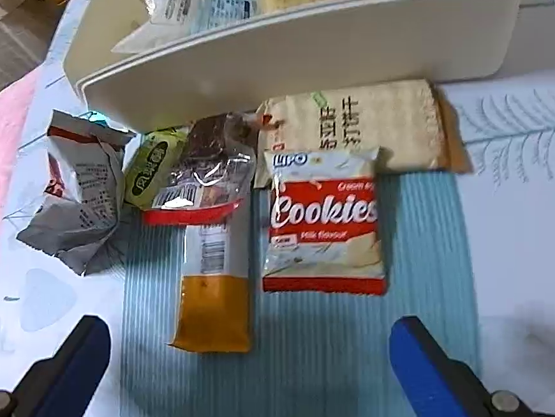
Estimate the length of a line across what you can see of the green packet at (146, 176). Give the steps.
Real span ≈ 6.3 cm
Edge pixels: (133, 204), (169, 129)
Span in pixels = √((169 - 133)² + (204 - 129)²) = 83 px
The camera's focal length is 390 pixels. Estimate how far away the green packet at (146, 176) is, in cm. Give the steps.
Distance = focal length × real span / span in pixels = 390 × 6.3 / 83 = 29.6 cm
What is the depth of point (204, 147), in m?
0.250
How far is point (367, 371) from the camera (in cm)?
19.2
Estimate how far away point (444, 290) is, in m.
0.190
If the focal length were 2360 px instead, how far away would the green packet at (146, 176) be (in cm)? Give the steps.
Distance = focal length × real span / span in pixels = 2360 × 6.3 / 83 = 179.1 cm
